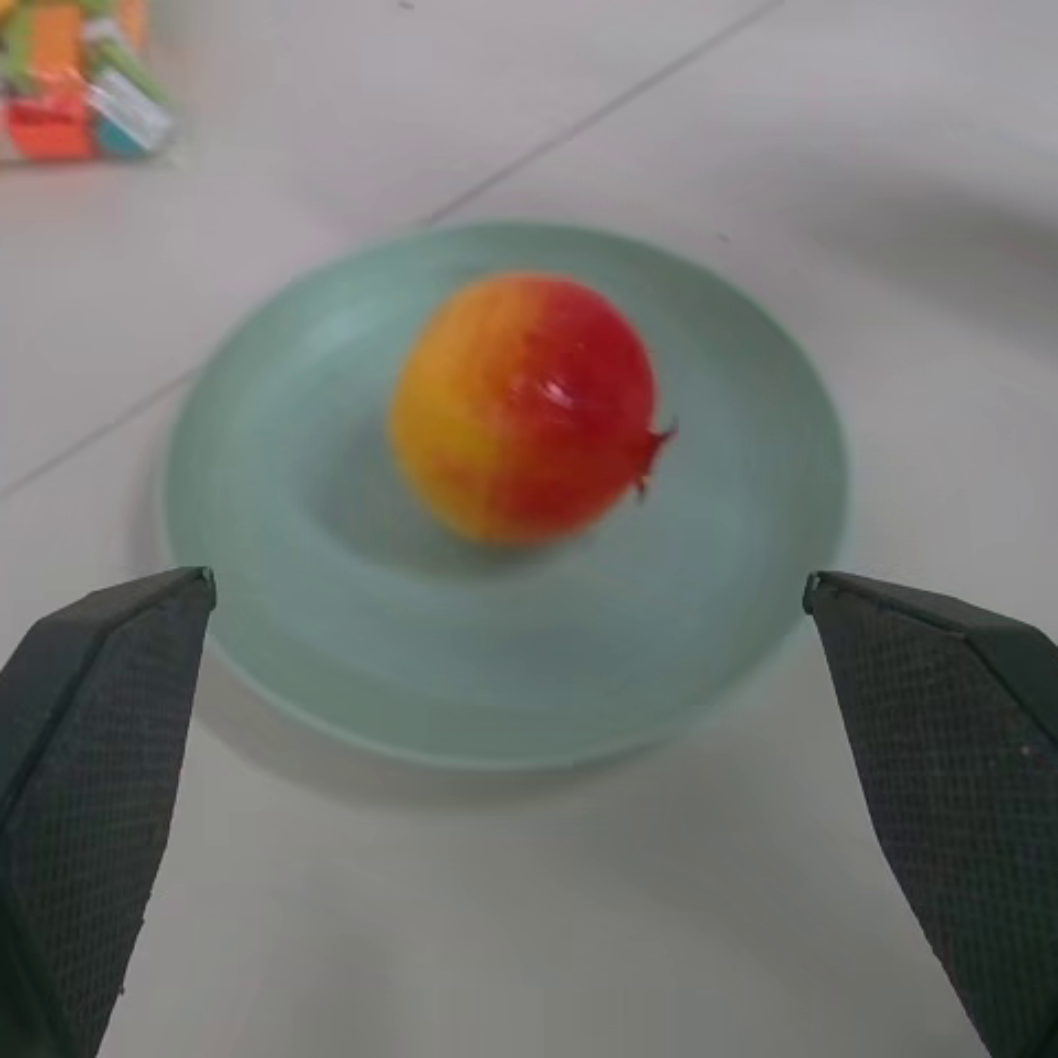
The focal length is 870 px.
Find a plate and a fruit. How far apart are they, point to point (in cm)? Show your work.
Plate: at (391, 686), depth ~ 22.3 cm
Fruit: at (521, 406), depth ~ 20.9 cm
Difference across the image ~ 7.7 cm
Depth difference = 22.3 - 20.9 = 1.4 cm
Total distance = sqrt(difference across the image**2 + depth difference**2) = sqrt(7.7**2 + 1.4**2) = 7.8 cm
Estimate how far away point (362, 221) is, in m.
0.343
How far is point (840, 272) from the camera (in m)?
0.308
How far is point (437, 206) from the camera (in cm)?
34.5
